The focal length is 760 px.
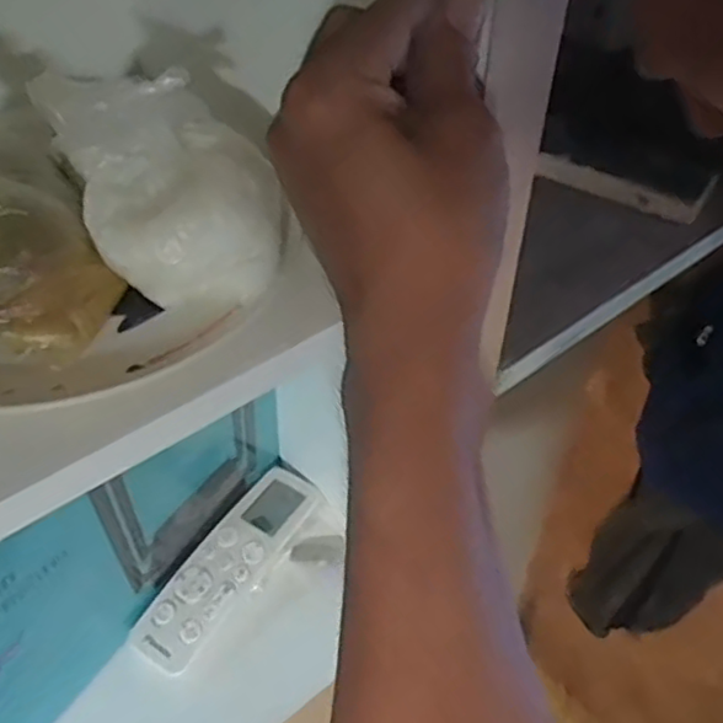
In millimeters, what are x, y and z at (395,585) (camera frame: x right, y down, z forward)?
(10, 64, 219)

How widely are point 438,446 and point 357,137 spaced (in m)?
0.10

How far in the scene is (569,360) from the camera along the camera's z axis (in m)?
1.53

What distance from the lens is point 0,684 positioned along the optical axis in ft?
1.47

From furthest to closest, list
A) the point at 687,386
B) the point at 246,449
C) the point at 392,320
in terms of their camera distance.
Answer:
the point at 687,386, the point at 246,449, the point at 392,320

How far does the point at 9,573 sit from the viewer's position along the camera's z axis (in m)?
0.40

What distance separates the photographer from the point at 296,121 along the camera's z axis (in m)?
0.23

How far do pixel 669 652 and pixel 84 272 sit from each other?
1.73m

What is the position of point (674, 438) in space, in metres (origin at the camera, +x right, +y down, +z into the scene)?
(0.480, 0.118, 1.171)

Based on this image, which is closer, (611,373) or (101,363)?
(101,363)

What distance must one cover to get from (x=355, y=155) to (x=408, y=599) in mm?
130

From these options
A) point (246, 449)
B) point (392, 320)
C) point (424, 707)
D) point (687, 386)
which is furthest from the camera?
point (687, 386)

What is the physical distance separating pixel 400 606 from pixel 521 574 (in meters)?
2.04

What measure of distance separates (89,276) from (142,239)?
3.2 centimetres

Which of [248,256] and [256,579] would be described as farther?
[256,579]

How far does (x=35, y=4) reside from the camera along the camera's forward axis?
45.0cm

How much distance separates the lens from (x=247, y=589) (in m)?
0.55

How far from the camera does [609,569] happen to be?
1.65 metres

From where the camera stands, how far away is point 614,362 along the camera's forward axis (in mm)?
1489

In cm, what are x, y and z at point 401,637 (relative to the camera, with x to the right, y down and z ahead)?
(1.1, 7.7, 21.4)

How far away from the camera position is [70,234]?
12.47 inches

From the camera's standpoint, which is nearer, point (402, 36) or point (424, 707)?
point (424, 707)

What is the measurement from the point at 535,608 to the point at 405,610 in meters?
2.11
